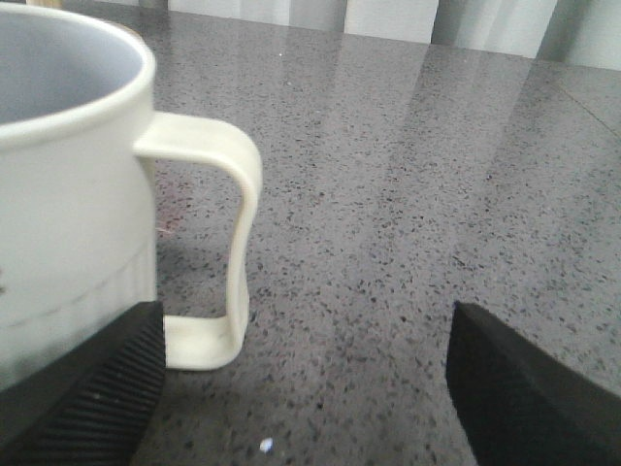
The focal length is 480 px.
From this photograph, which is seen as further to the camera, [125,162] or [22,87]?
[22,87]

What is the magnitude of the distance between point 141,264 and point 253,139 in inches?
7.13

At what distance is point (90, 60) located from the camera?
13.0 centimetres

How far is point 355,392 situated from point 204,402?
4.9 centimetres

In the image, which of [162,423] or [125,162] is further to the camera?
[162,423]

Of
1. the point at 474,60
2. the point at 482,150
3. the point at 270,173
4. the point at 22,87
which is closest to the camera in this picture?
the point at 22,87

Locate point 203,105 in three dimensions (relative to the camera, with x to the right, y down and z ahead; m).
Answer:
(-0.070, -0.078, 0.321)

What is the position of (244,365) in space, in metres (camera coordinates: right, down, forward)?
(-0.021, 0.048, 0.161)

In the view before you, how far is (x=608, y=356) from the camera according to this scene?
18.6 cm

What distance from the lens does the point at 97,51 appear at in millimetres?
128

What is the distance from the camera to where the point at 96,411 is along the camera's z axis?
0.081 meters

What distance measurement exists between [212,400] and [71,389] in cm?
8.1

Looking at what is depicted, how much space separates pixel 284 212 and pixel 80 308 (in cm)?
13.7

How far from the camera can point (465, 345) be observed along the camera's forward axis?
4.20 inches

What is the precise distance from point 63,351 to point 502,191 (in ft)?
0.799

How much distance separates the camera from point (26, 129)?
7.8cm

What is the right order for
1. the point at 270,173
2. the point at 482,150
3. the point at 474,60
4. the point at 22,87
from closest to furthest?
1. the point at 22,87
2. the point at 270,173
3. the point at 482,150
4. the point at 474,60

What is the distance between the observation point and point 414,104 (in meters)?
0.371

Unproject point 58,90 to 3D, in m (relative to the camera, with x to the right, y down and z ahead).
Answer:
(-0.071, -0.038, 0.139)

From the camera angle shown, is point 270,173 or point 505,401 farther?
point 270,173

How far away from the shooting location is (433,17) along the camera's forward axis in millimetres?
492

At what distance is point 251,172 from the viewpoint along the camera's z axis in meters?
0.110
